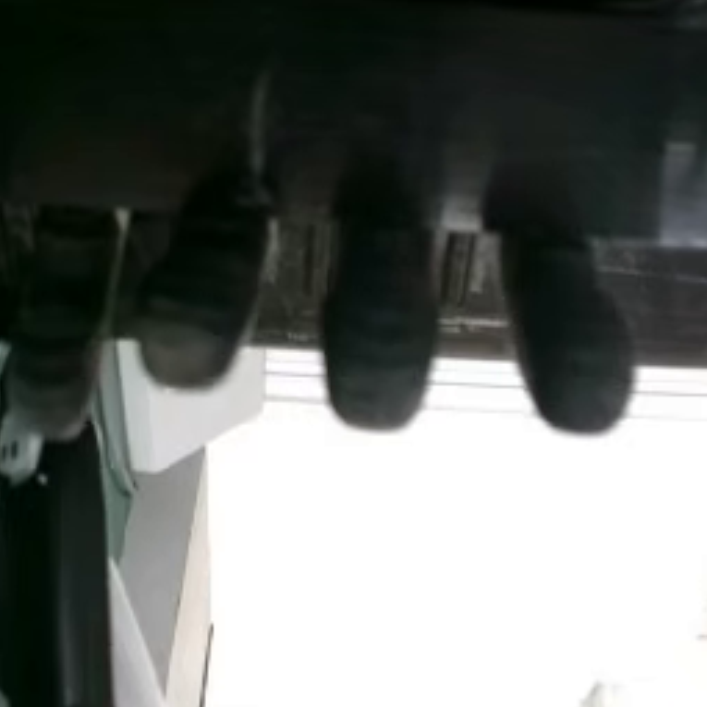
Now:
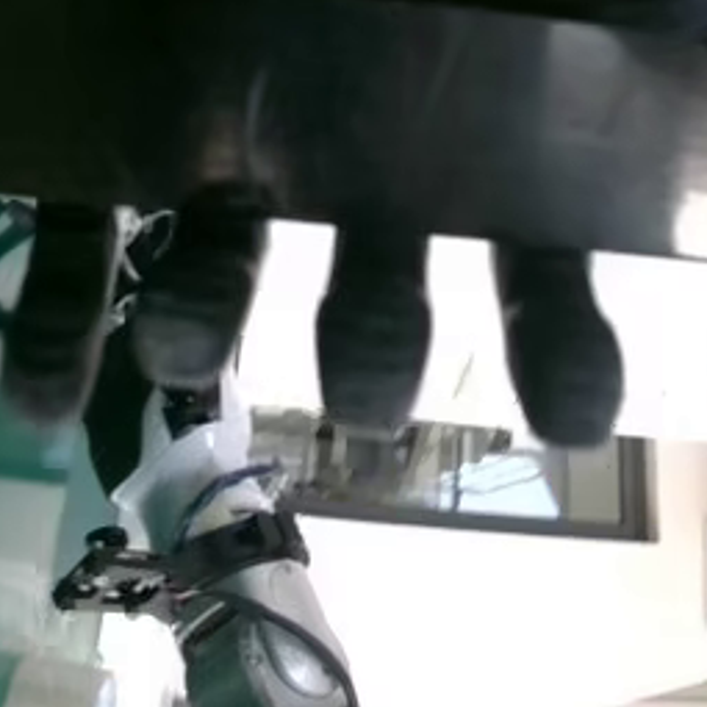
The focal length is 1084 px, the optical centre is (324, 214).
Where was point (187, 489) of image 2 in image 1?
out of view
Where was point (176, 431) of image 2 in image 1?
out of view
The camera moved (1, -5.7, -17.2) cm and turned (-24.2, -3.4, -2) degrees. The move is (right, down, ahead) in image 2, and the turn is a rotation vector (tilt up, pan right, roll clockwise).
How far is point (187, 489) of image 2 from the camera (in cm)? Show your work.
Match in image 1: out of view, so can't triangulate
Depth by eye ~ 37.2 cm
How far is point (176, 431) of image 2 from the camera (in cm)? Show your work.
Match in image 1: out of view, so can't triangulate
Depth by eye ~ 38.0 cm
